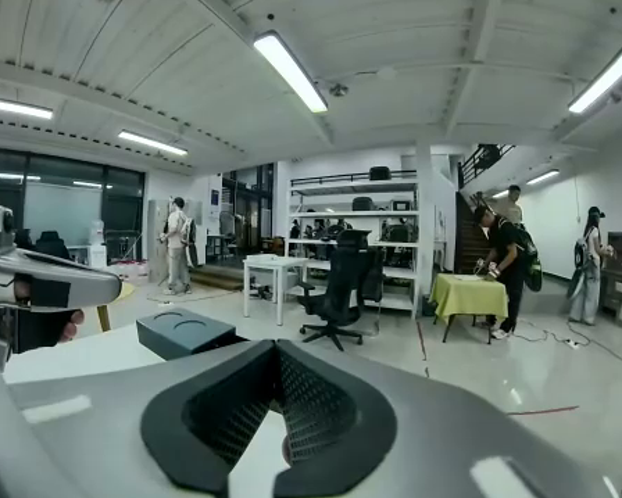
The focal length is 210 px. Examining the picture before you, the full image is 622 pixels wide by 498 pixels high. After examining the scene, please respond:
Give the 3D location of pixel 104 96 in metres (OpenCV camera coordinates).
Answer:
(-2.494, -1.945, 1.488)

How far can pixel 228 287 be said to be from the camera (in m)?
3.824

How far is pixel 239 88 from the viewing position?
2.084 m

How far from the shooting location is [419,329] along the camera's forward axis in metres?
2.408

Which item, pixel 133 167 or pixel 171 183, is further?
pixel 171 183

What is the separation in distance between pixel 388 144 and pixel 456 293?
2.535m

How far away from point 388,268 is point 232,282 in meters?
2.854

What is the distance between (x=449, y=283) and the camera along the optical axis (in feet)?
6.632

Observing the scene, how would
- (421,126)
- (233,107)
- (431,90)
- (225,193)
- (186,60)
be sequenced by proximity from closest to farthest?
(186,60) < (431,90) < (233,107) < (421,126) < (225,193)

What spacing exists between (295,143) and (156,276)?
4.064 metres

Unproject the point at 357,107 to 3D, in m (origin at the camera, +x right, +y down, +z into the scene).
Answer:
(0.701, -1.956, 2.615)

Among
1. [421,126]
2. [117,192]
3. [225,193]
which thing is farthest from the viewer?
[225,193]

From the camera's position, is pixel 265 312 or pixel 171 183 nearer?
pixel 265 312

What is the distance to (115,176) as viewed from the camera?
3.492 meters

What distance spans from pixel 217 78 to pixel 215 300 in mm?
3135

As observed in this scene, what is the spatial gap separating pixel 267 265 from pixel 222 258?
3.650 meters

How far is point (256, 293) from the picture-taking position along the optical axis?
3549 millimetres

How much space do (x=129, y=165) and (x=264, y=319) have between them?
4600 mm

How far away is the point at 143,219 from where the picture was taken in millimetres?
4119

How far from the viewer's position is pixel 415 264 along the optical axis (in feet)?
9.897

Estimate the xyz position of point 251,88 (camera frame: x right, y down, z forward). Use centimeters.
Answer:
(-66.0, -197.8, 211.6)

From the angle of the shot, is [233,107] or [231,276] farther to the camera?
[231,276]

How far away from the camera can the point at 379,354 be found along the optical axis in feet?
6.207
